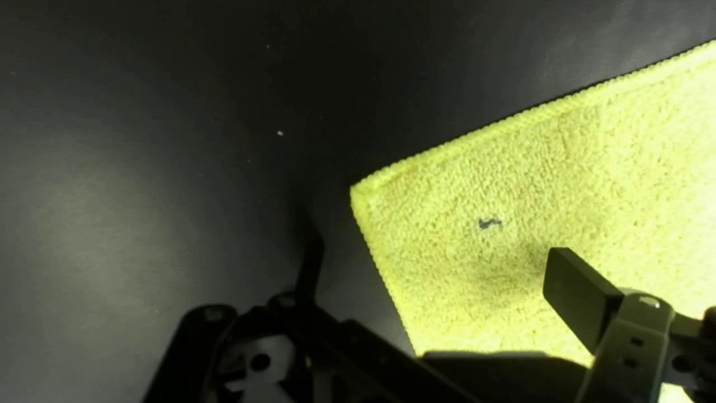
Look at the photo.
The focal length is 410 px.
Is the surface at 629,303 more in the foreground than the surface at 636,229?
yes
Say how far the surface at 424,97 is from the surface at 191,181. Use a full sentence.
Taking depth into account, the surface at 424,97 and the surface at 191,181 are 8.9 centimetres apart.
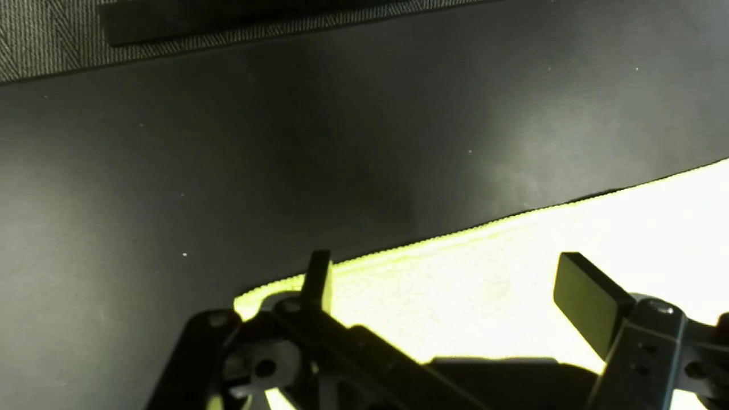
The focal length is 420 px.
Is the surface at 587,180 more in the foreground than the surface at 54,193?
no
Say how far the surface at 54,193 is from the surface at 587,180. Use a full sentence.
Taking depth into account, the surface at 54,193 and the surface at 587,180 are 25.8 centimetres apart.
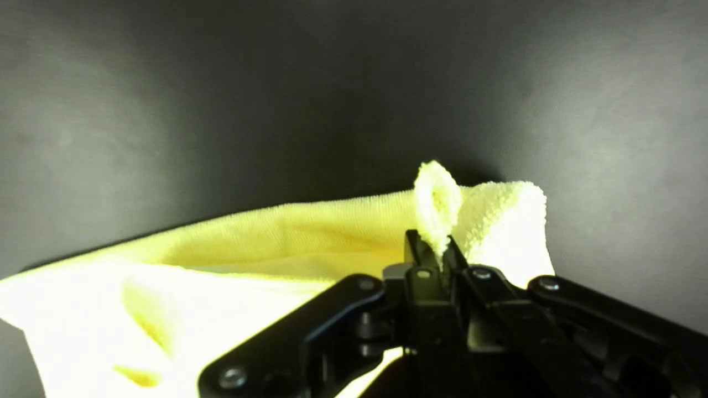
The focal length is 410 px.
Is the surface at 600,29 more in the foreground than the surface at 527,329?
no
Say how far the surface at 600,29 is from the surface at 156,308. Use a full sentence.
Taking depth into account, the surface at 600,29 and the surface at 156,308 are 31.3 centimetres apart.
